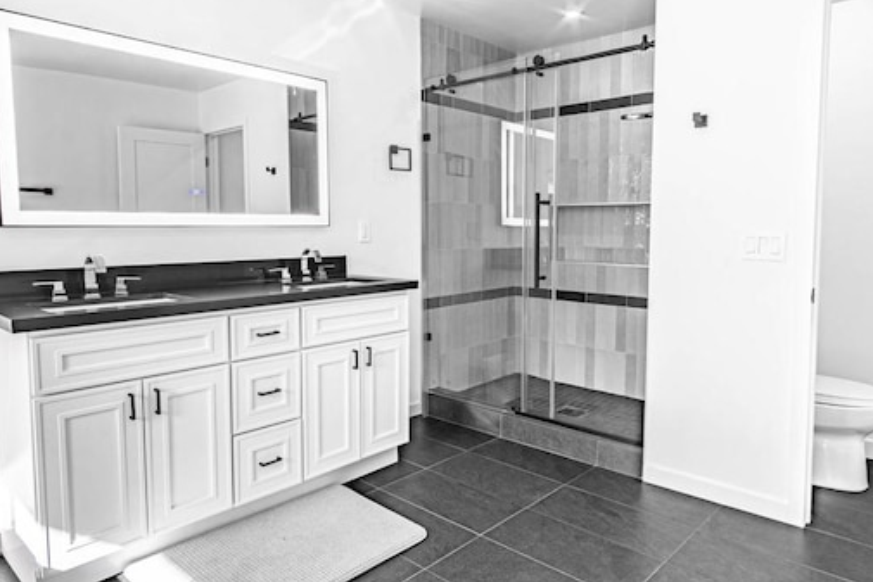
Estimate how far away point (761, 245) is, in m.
2.434
